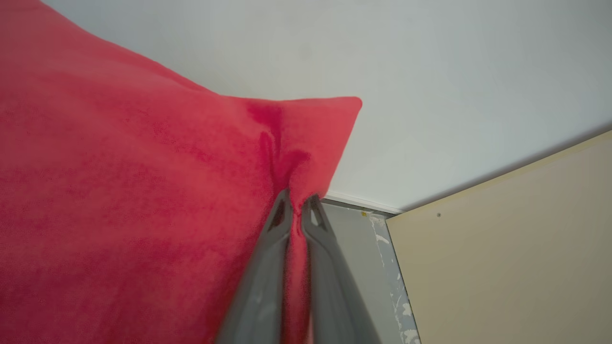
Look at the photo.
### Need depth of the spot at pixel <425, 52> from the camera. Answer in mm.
325

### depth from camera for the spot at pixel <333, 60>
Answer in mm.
326

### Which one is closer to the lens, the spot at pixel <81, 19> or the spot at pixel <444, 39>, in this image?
spot at pixel <81, 19>

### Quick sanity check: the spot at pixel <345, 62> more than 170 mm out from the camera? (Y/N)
Y

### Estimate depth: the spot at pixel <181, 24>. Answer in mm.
264

